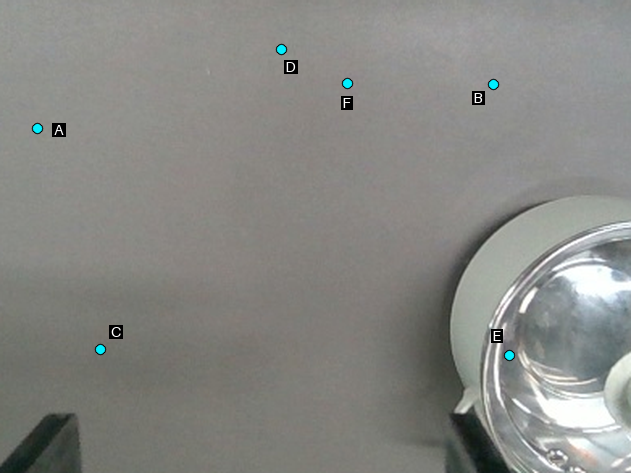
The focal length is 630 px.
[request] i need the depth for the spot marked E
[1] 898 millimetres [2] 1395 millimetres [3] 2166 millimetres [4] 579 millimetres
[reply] [4] 579 millimetres
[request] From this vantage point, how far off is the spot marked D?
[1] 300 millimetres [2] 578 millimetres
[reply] [2] 578 millimetres
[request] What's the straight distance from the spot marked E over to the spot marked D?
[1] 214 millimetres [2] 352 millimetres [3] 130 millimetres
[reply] [2] 352 millimetres
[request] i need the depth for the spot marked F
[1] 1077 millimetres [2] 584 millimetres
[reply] [2] 584 millimetres
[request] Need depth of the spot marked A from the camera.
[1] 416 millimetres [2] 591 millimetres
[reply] [2] 591 millimetres
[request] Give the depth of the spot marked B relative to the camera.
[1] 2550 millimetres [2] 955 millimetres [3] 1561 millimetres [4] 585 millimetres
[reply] [4] 585 millimetres
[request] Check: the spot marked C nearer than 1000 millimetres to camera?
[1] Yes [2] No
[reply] [1] Yes
